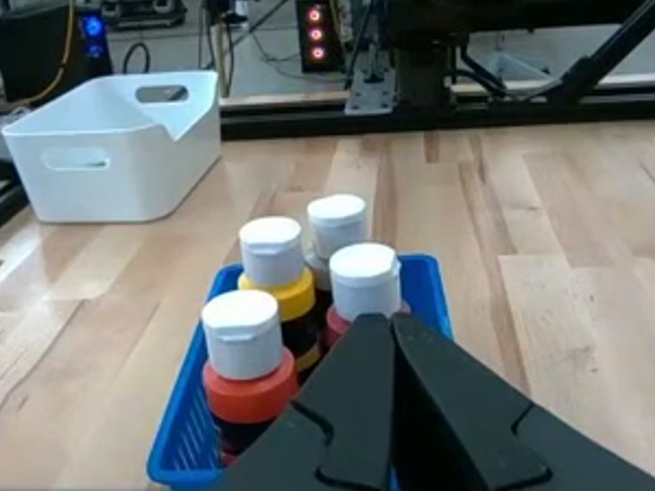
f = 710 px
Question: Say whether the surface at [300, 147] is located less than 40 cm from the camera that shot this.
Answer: no

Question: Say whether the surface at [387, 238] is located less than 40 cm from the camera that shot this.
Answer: no

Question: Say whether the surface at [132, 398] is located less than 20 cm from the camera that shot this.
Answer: no

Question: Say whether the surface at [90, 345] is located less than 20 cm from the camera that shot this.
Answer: no

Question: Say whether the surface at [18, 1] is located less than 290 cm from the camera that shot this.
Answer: no

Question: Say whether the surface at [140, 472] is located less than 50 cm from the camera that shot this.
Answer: yes

